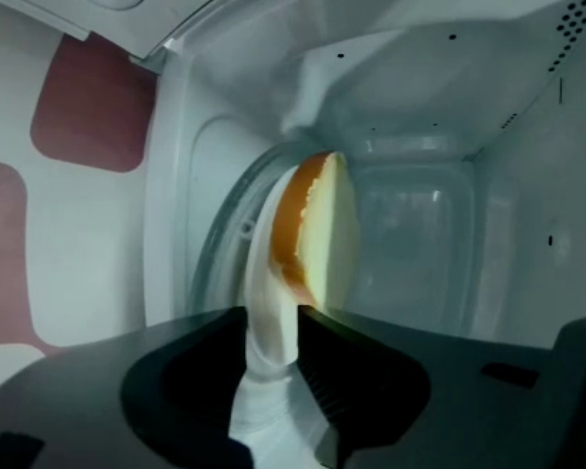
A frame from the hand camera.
How far does pixel (157, 281) lie from the point of view of this shot? (Unit: centimeters)
Answer: Approx. 9.3 centimeters
In this picture, how far from the camera is the microwave at (454, 107)? (Unit: centimeters)
Answer: Approx. 14.6 centimeters
Camera-to-pixel (214, 22) range? (Unit: centimeters)
Answer: Approx. 6.3 centimeters
Which is more close to camera, pixel (352, 143) or pixel (208, 261)?
Answer: Pixel (208, 261)
Give me the range from the camera to pixel (301, 123). (Unit: centimeters)
Answer: Approx. 16.0 centimeters
Is pixel (220, 117) nearer the camera than pixel (277, 34), or is it the reverse?
Answer: Pixel (277, 34)
